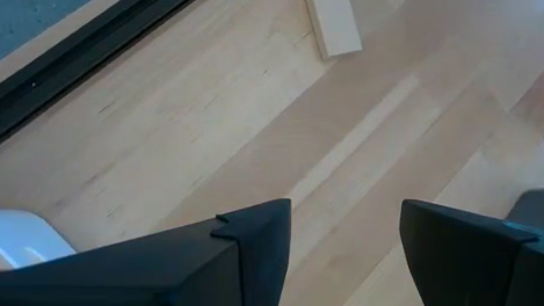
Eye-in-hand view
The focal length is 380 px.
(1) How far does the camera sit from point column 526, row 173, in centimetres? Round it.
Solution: About 33 centimetres.
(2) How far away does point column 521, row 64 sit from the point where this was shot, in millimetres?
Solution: About 339 millimetres.
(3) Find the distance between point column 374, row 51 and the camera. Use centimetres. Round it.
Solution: About 30 centimetres.
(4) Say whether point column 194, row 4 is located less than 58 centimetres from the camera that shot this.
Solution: Yes.
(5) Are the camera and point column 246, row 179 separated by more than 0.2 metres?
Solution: Yes.
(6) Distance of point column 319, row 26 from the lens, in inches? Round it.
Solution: About 11 inches.
